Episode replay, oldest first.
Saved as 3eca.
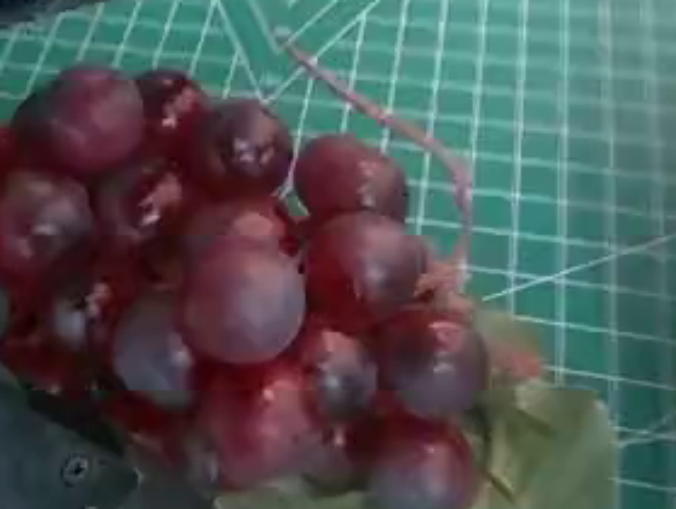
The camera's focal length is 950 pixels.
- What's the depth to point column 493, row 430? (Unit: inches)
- About 6.4 inches
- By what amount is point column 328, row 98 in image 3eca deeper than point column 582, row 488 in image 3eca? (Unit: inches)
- About 2.6 inches
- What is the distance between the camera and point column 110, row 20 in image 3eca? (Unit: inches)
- About 9.6 inches
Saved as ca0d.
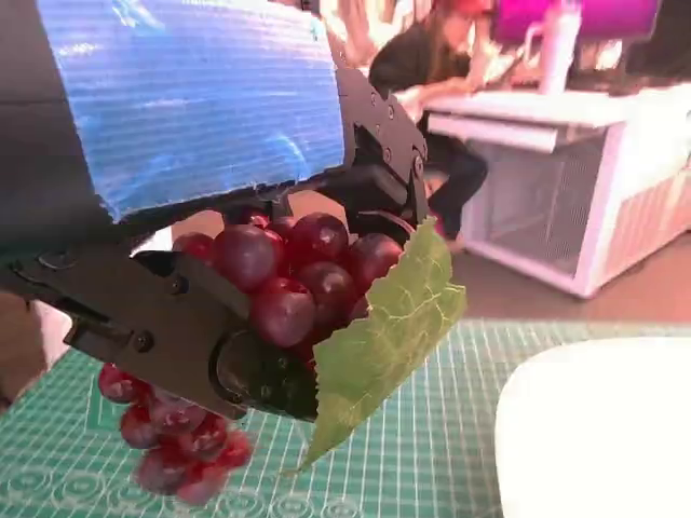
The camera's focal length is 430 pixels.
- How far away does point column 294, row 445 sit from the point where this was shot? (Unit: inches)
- About 10.6 inches
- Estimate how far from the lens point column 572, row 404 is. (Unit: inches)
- About 9.5 inches
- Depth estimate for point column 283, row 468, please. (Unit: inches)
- About 9.9 inches
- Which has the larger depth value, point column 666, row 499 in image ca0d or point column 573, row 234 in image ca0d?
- Point column 573, row 234 in image ca0d
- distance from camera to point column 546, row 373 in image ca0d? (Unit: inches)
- About 9.5 inches
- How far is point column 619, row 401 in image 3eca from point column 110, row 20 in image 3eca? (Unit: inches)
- About 6.0 inches
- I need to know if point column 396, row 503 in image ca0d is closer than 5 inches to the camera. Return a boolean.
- False
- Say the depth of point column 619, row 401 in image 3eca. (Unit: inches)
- About 7.4 inches
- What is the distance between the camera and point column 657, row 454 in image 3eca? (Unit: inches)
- About 7.2 inches
